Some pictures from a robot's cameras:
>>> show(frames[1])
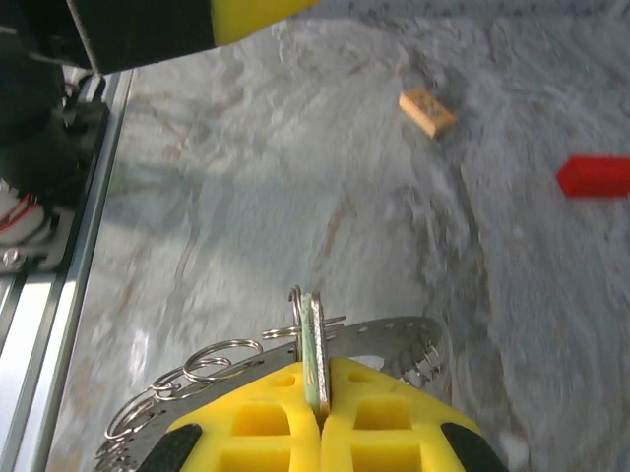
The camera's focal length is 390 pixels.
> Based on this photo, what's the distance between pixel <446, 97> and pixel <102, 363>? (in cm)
Approx. 42.5 cm.
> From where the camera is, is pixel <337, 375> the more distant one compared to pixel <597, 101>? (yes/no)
No.
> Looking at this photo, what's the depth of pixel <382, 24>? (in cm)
Approx. 51.9 cm.
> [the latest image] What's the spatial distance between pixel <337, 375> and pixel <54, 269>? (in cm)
Approx. 29.9 cm.
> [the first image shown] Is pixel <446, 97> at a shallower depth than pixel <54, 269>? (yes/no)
No.
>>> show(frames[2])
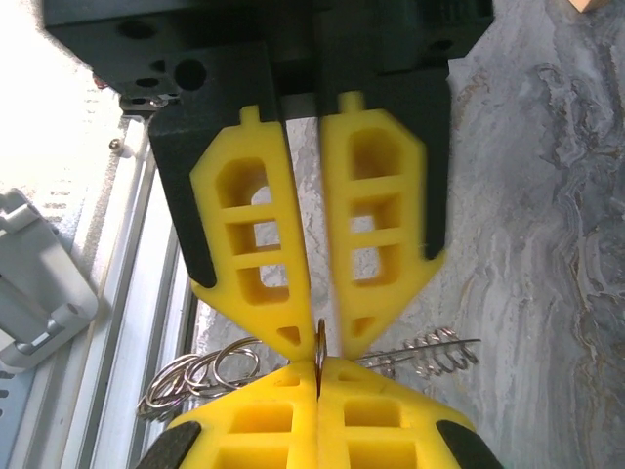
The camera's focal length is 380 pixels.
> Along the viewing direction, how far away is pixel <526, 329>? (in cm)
Approx. 24.8 cm.
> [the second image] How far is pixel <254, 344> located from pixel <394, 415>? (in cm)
Approx. 17.9 cm.
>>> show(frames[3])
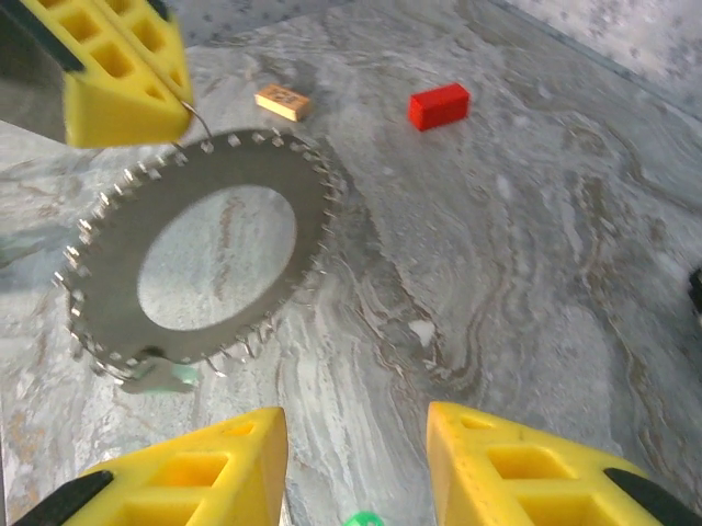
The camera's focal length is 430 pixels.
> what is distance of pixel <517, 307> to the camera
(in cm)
Approx. 33.6 cm.
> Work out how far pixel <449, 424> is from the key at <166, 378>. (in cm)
Approx. 17.8 cm.
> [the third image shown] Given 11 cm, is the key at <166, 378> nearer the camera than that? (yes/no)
No.
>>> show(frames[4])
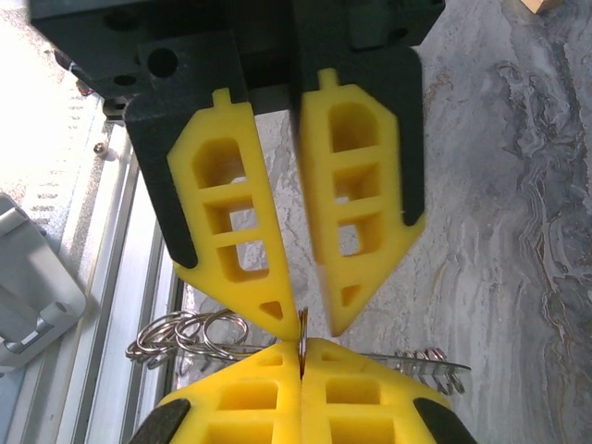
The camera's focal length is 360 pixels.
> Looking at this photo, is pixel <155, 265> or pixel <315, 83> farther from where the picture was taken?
Pixel <155, 265>.
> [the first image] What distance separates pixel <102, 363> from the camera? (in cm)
Approx. 26.5 cm.
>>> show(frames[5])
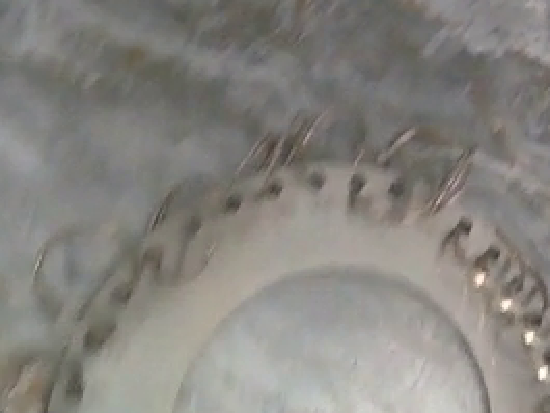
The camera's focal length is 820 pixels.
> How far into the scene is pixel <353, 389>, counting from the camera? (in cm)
Approx. 21.1 cm.
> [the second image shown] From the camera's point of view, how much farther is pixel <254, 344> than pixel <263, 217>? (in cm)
Approx. 15.8 cm.
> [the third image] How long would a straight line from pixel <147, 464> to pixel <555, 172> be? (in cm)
Approx. 44.6 cm.
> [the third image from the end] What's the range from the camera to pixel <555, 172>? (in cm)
Approx. 42.5 cm.
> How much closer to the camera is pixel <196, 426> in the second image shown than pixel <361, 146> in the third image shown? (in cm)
39.3 cm.
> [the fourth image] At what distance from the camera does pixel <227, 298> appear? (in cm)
Approx. 8.6 cm.
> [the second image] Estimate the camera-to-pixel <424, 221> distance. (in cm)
Approx. 8.2 cm.
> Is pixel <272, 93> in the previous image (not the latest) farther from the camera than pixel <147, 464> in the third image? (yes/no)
Yes.
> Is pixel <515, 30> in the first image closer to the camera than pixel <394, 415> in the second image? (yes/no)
No.
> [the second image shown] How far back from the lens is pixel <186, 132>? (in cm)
Approx. 7.4 cm.
